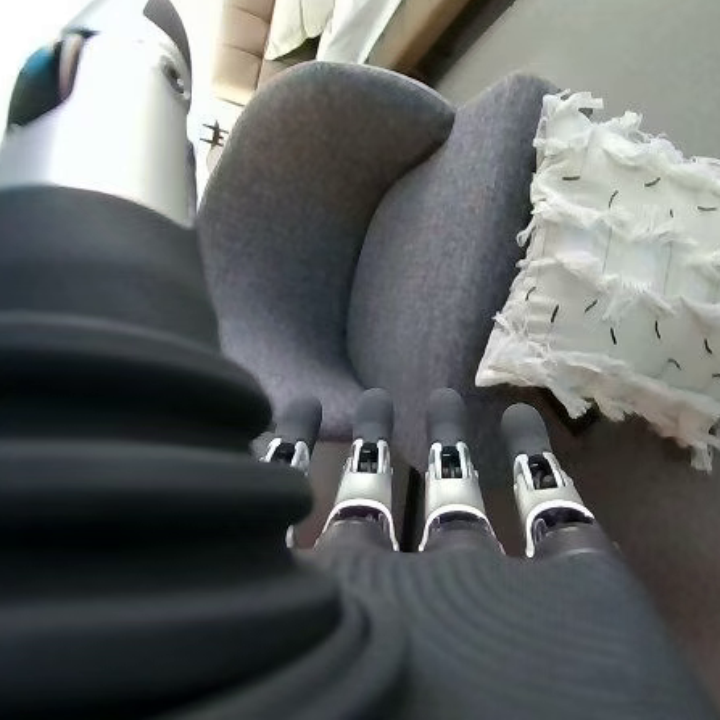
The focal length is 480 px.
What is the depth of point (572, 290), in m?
0.585
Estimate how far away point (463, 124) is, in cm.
79.5
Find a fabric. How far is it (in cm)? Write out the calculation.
Pixel: (645, 284)
Opposite edges: (604, 414), (690, 159)
Apparent span = sqrt((690 - 604)^2 + (414 - 159)^2) = 269 px
True span: about 34.8 cm
Depth = focal length * true span / apparent span = 480 * 34.8 / 269 = 62.1 cm
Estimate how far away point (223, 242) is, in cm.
112.3
